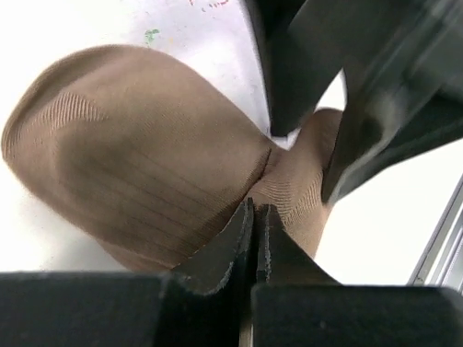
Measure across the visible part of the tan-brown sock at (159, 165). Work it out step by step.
Real size ≈ 12.1 cm
Endpoints: (11, 116), (325, 220)
Size in pixels = sqrt((325 - 11)^2 + (220 - 116)^2) = 331 px
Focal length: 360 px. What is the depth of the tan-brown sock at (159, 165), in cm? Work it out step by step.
Distance from the camera = focal length * real size / size in pixels = 360 * 12.1 / 331 = 13.2 cm
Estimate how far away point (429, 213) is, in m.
0.284
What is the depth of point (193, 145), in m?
0.142
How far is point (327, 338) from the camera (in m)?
0.030
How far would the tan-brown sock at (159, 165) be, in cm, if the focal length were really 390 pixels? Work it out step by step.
Distance from the camera = focal length * real size / size in pixels = 390 * 12.1 / 331 = 14.3 cm
